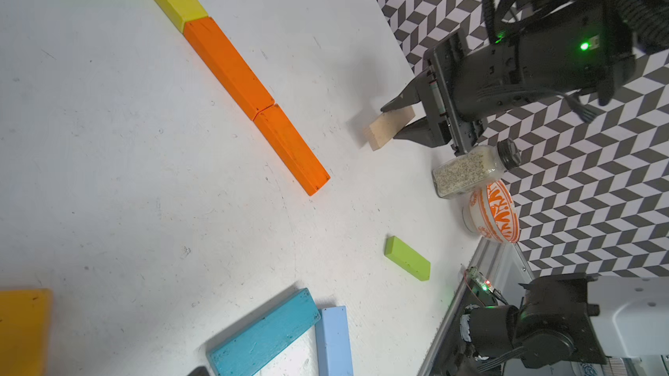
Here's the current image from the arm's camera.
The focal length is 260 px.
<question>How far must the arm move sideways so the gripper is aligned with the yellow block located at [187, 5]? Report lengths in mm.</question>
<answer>Centering the tool tip on the yellow block located at [187, 5] calls for a sideways translation of 116 millimeters to the left.</answer>
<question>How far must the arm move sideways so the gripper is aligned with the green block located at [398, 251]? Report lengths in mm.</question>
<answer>Centering the tool tip on the green block located at [398, 251] calls for a sideways translation of 97 millimeters to the right.</answer>
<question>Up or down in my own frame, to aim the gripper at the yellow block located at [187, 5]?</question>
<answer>In the tool frame, the vertical direction toward the yellow block located at [187, 5] is up.</answer>
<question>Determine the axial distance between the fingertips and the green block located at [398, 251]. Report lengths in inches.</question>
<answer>Looking down the gripper's axis, the fingertips are behind the green block located at [398, 251] by 8.4 inches.</answer>
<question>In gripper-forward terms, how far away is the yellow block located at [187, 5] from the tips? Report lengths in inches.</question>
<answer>Depth-wise, along the approach, the yellow block located at [187, 5] lies in front of the fingers by 8.9 inches.</answer>
